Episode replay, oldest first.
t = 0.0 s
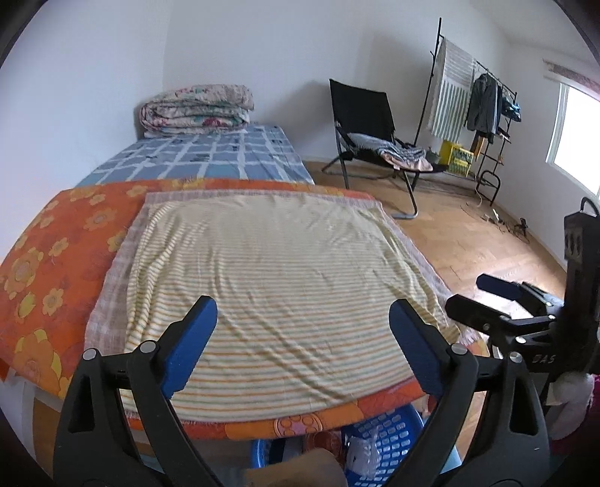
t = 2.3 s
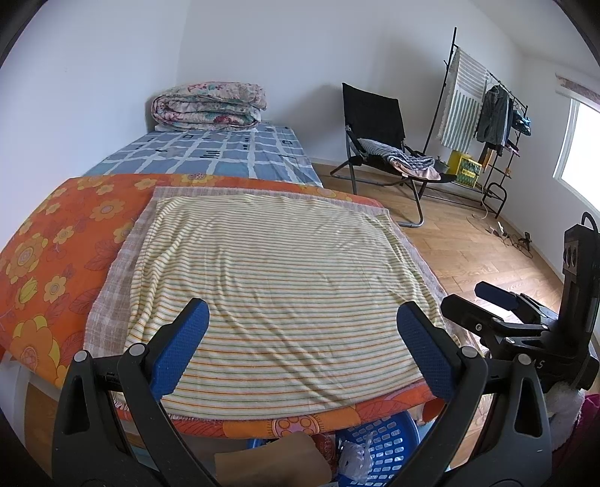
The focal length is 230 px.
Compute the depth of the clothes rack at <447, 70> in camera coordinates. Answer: 50.2 inches
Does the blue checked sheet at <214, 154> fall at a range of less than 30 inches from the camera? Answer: no
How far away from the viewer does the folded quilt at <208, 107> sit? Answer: 46.6 inches
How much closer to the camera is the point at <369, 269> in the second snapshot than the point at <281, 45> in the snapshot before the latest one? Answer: 36.0 inches
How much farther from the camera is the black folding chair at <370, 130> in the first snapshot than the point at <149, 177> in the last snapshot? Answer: 38.1 inches
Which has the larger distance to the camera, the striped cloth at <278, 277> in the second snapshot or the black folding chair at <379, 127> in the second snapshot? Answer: the black folding chair
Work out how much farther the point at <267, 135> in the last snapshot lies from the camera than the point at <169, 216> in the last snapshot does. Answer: 36.3 inches
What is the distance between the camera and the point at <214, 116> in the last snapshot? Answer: 48.4 inches
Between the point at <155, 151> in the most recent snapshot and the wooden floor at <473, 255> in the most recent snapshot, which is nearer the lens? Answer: the point at <155, 151> in the most recent snapshot
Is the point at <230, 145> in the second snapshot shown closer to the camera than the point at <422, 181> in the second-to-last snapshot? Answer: yes
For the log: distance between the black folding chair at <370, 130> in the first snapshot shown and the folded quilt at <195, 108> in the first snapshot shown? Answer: 48.7 inches
